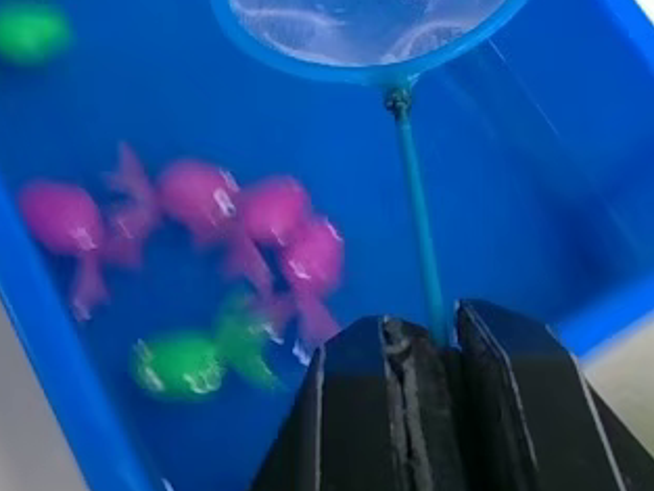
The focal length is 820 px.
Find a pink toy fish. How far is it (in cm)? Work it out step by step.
Pixel: (65, 220)
Edge pixels: (43, 181), (105, 297)
Apparent size = sqrt((105 - 43)^2 + (297 - 181)^2) = 132 px
Actual size ≈ 3.7 cm
Depth = focal length * actual size / apparent size = 820 * 3.7 / 132 = 23.0 cm
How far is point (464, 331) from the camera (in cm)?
8.4
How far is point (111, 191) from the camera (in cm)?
23.1
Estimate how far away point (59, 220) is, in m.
0.220
